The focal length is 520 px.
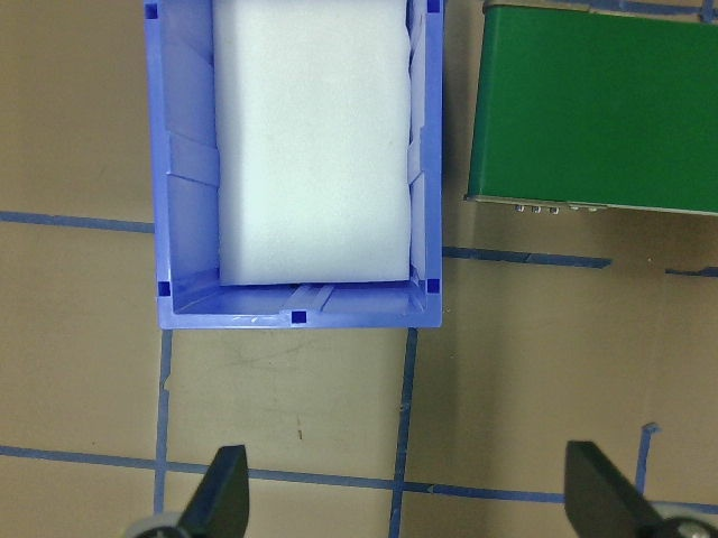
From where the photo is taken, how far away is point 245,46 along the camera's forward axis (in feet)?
1.496

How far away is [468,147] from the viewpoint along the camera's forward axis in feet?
1.619

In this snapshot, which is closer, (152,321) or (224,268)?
(224,268)

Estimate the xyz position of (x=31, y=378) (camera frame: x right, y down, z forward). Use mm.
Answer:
(-338, 111, 528)

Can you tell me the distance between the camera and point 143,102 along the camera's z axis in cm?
49.9

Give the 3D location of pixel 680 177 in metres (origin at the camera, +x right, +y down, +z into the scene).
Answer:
(0.258, -0.075, 0.422)

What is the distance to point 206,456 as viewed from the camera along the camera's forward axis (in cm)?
53.0

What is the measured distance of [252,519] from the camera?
1.756 feet

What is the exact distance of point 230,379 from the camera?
52.2 cm

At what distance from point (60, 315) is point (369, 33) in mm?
406

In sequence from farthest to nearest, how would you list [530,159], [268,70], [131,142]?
1. [131,142]
2. [268,70]
3. [530,159]

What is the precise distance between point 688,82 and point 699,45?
1.18 inches

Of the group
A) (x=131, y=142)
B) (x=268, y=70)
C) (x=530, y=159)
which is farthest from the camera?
(x=131, y=142)

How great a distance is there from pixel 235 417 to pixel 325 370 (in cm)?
10.5

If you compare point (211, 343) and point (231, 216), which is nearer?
point (231, 216)

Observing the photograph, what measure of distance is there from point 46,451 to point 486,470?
0.452m

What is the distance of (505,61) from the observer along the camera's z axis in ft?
1.375

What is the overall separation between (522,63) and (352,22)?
15.0cm

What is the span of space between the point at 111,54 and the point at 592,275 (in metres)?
0.509

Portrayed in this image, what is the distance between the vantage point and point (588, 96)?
1.377 feet

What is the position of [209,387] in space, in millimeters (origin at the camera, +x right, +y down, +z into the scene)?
(-155, 119, 523)

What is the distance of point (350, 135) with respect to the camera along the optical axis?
1.513ft

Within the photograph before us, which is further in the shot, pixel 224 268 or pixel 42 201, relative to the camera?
pixel 42 201
